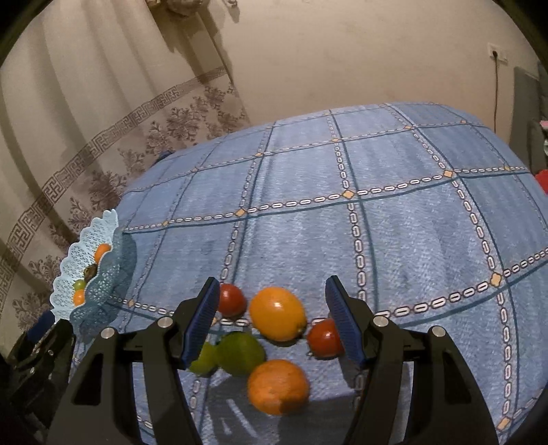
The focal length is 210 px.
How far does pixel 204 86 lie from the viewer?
0.844m

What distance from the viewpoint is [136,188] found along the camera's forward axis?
427 mm

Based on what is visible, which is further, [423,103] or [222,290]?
[423,103]

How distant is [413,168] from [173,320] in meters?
0.265

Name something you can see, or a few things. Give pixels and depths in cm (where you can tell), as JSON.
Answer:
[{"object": "light blue lattice basket", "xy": [90, 240]}, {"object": "green fruit", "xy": [241, 354], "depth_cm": 11.9}, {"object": "orange", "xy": [278, 387], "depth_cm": 9.5}, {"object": "yellow-orange fruit", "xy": [277, 313], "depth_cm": 13.1}, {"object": "blue checked cloth", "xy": [377, 233], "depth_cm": 17.4}]

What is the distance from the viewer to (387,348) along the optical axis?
0.185ft

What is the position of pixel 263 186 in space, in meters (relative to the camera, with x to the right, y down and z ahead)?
(-0.012, -0.052, 0.272)

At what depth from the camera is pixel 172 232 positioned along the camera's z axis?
27.0cm

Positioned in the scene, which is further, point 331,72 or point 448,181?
point 331,72

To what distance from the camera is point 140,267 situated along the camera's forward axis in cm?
24.6

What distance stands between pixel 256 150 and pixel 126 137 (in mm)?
455

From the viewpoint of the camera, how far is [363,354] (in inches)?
2.37

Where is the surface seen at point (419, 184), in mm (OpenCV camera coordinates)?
(159, -45, 185)

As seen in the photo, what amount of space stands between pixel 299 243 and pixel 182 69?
91.4cm

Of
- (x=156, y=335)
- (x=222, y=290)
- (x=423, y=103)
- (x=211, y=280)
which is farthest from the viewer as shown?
(x=423, y=103)

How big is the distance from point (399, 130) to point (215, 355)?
1.199 ft

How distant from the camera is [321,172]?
0.829 feet

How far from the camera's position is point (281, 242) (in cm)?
20.5
